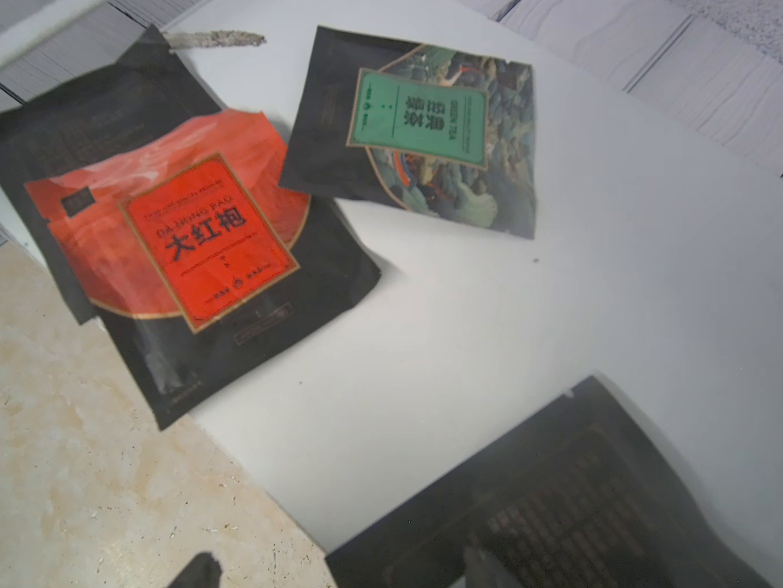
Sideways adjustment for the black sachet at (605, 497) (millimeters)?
67 mm to the right
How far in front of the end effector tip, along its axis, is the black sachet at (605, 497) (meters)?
Approx. 0.010 m
